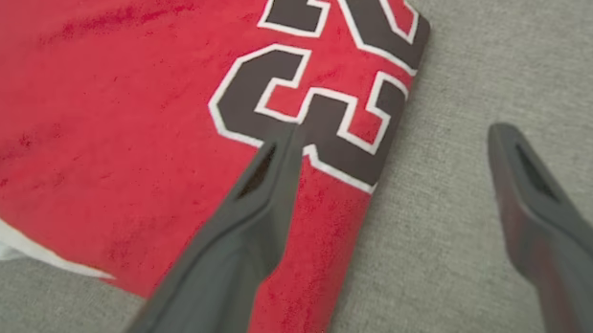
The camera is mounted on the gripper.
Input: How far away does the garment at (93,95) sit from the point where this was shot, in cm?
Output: Estimated at 20.0 cm.
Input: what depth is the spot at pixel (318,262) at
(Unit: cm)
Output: About 17.0 cm from the camera.
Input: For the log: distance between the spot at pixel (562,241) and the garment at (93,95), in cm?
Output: Roughly 18.1 cm.
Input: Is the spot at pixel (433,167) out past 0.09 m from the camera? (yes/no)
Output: yes
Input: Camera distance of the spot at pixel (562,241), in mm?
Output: Estimated at 73 mm.
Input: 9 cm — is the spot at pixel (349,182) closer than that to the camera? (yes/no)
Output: no
